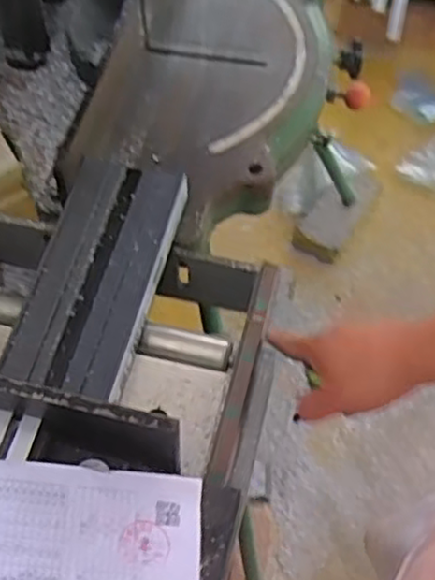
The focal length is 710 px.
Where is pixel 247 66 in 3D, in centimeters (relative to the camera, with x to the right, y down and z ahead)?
(3.4, -26.4, 90.9)

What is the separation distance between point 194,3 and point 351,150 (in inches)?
37.46

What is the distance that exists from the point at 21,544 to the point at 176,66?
0.618 metres

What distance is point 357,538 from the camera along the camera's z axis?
4.487ft

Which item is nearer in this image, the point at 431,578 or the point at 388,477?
the point at 431,578

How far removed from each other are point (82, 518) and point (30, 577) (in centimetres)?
5.8

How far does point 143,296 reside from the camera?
26.87 inches

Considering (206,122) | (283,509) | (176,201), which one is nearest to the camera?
(176,201)

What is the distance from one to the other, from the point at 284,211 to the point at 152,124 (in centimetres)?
97.9

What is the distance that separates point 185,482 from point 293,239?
121.4 cm

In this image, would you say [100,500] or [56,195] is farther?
[56,195]

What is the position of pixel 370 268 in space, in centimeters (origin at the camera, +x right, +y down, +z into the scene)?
(36.1, -4.7, 174.3)

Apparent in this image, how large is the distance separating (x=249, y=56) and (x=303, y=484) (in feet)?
2.740

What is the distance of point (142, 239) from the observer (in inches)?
27.89

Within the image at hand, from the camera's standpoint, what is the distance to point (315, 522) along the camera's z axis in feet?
4.478

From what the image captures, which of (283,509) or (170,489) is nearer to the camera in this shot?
(170,489)

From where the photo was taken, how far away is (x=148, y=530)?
0.529 meters

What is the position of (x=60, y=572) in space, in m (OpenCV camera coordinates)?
(-0.116, 0.208, 0.498)

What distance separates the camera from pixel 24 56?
0.890 m

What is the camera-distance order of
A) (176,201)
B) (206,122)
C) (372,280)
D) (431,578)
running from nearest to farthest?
(431,578), (176,201), (206,122), (372,280)

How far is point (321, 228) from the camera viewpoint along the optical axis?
174.9cm

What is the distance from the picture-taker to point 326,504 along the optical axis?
1.385 metres

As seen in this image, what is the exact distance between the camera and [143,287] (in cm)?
68.4
